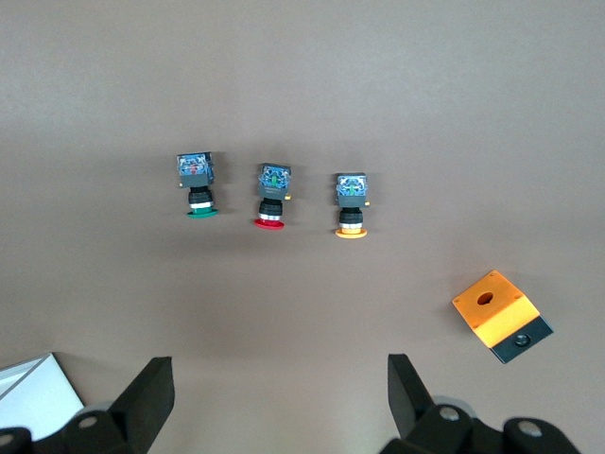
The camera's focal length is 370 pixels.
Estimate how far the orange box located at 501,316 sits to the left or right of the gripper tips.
Right by 9.6in
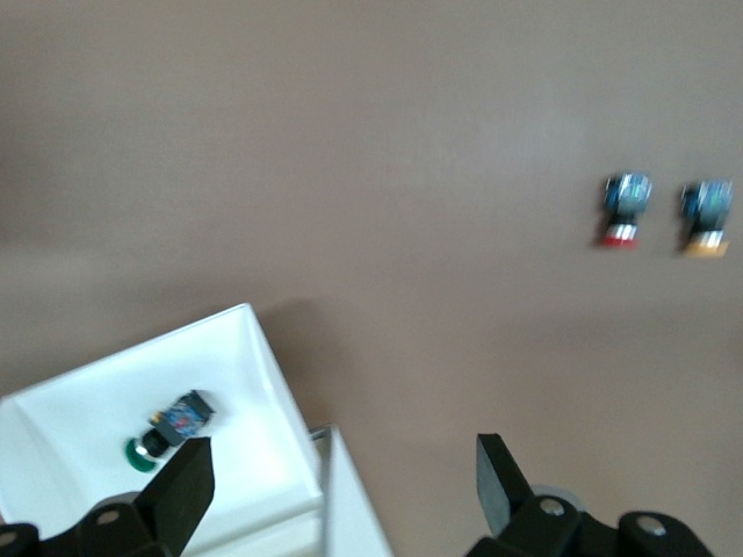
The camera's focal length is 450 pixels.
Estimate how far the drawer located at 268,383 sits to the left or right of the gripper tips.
Left by 3.2in
